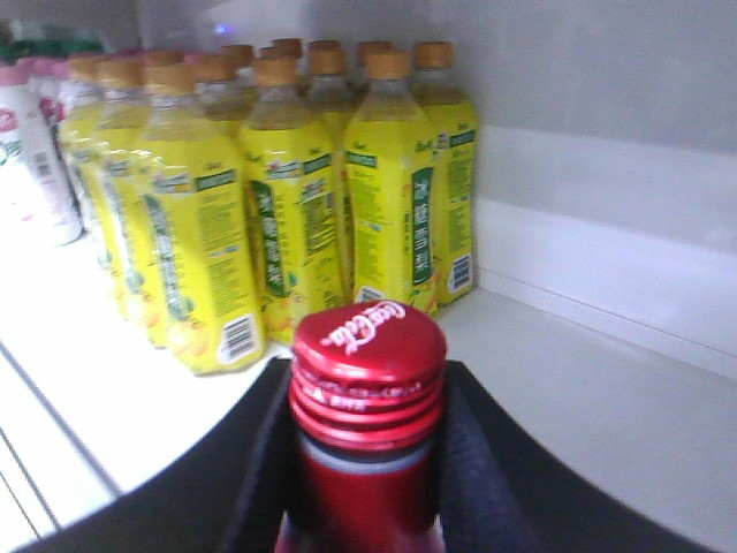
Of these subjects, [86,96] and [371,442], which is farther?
[86,96]

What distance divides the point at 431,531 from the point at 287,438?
3.3 cm

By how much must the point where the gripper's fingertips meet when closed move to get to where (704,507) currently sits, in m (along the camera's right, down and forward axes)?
(0.180, 0.105, 0.184)

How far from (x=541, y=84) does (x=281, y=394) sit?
391 mm

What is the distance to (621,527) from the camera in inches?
2.48

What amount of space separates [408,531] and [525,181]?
40.1 cm

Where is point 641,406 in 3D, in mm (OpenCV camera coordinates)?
(182, 100, 379)

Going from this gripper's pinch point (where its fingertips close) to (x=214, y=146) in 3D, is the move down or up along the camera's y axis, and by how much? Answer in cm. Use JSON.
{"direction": "up", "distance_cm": 9.9}

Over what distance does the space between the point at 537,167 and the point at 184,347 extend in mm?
301

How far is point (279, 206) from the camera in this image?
15.45 inches

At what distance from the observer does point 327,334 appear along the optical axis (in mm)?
95

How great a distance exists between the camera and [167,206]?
0.358 m

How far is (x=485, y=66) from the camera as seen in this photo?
1.482 ft

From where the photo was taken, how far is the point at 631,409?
37.7 centimetres

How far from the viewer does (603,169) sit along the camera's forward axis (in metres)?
0.417

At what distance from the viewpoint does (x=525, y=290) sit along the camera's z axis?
0.502 meters

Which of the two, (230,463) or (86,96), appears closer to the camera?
(230,463)

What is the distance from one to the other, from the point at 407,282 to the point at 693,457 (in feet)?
0.701

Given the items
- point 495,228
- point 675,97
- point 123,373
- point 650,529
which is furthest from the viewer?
point 495,228

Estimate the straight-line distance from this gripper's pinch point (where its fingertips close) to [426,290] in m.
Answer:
0.337

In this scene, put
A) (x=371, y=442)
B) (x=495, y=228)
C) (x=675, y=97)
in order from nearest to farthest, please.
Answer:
(x=371, y=442)
(x=675, y=97)
(x=495, y=228)

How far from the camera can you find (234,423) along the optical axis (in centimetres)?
8.8

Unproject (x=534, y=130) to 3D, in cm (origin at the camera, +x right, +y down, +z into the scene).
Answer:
(12.9, -9.8, 44.2)

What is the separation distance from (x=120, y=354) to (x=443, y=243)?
27.2cm

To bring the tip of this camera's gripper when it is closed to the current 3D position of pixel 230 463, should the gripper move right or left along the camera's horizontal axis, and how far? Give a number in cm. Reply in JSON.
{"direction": "left", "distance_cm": 1.9}

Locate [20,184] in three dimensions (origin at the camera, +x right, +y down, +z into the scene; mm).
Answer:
(-377, -77, 618)

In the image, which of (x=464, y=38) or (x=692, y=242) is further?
(x=464, y=38)
